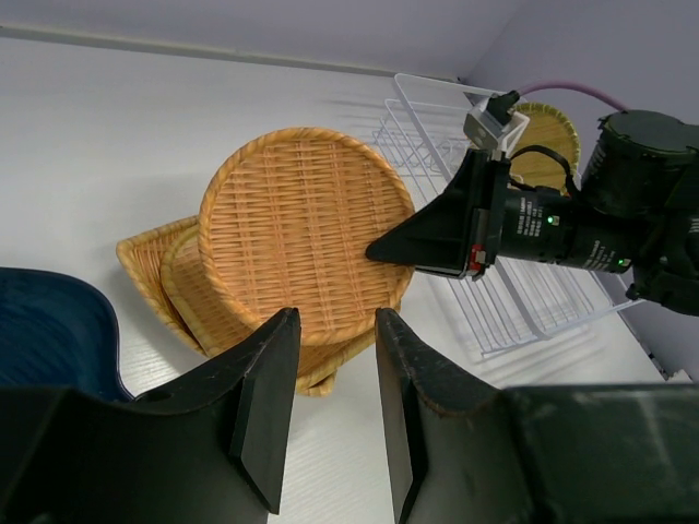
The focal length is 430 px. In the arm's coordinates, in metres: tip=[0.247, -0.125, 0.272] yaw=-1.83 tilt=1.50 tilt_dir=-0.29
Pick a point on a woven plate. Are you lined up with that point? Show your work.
Woven plate: at (295, 207)
Where the gripper would land if lowered straight down: (205, 455)
Gap right in the picture ≈ 0.017 m
Gap up in the picture ≈ 0.165 m
Picture right, in the arm's axes = (cos(yaw), sin(yaw)) = (cos(-1.83), sin(-1.83)) = (-0.256, -0.967)
Picture up, in the arm's axes = (-sin(yaw), cos(yaw)) = (0.967, -0.256)
Move = gap right × picture right + gap up × picture up = 0.017 × (-0.256, -0.967) + 0.165 × (0.967, -0.256) = (0.155, -0.059) m
New position = tip + move = (0.247, -0.125) + (0.155, -0.059) = (0.402, -0.184) m
Distance to move = √(0.155² + (-0.059)²) = 0.166 m
Lined up (within 0.02 m)? 0.166 ≥ 0.02, so no
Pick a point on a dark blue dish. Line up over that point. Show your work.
Dark blue dish: at (59, 328)
Where the gripper would land if lowered straight down: (205, 455)
Gap right in the picture ≈ -0.131 m
Gap up in the picture ≈ 0.080 m
Picture right, in the arm's axes = (cos(yaw), sin(yaw)) = (cos(-1.83), sin(-1.83)) = (-0.256, -0.967)
Picture up, in the arm's axes = (-sin(yaw), cos(yaw)) = (0.967, -0.256)
Move = gap right × picture right + gap up × picture up = -0.131 × (-0.256, -0.967) + 0.080 × (0.967, -0.256) = (0.111, 0.106) m
New position = tip + move = (0.247, -0.125) + (0.111, 0.106) = (0.358, -0.019) m
Distance to move = √(0.111² + 0.106²) = 0.153 m
Lined up before moving (within 0.02 m)? 0.153 ≥ 0.02, so no
